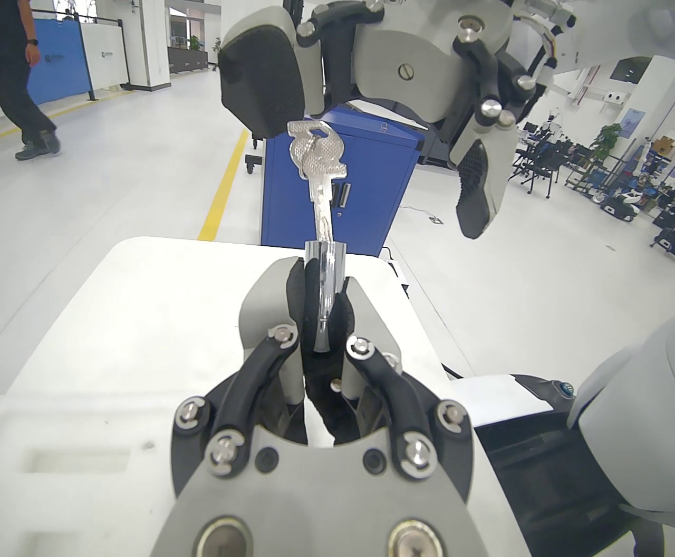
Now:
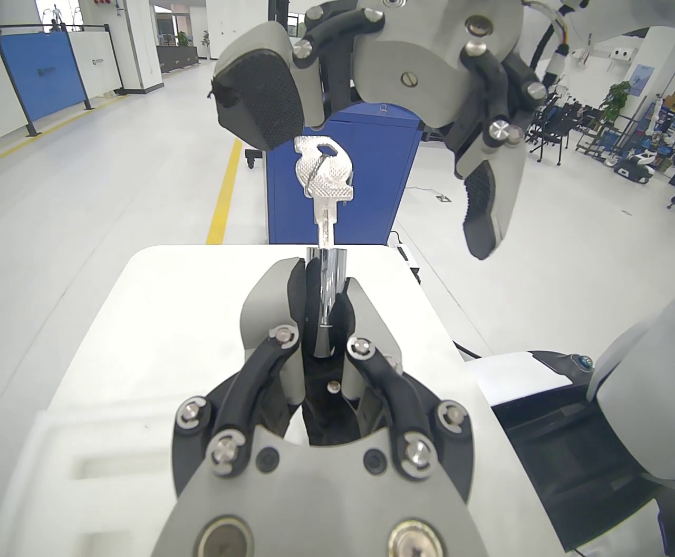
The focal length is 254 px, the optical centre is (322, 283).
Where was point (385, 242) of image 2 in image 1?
[377, 256]
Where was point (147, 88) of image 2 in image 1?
[154, 86]
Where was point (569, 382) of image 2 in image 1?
[550, 408]
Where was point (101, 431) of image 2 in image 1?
[58, 422]
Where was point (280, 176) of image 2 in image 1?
[277, 181]
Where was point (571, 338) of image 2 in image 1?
[553, 366]
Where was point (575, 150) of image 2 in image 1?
[564, 185]
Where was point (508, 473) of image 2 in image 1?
[487, 496]
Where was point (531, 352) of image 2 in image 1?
[514, 376]
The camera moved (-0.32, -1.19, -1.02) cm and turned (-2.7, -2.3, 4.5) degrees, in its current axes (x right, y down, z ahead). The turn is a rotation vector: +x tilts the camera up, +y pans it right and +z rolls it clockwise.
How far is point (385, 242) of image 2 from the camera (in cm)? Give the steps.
Same point in image 1: (377, 256)
Lens distortion: small
Corrected for the turn = (377, 256) rotated by (2.7, 2.3, -4.5) degrees = (385, 239)
Disparity in y = 239 - 242 = -3 px, too small to triangulate
Depth by eye ≈ 134.6 cm
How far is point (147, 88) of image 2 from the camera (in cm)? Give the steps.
Same point in image 1: (154, 86)
Lens distortion: too large to triangulate
Depth by eye ≈ 456.1 cm
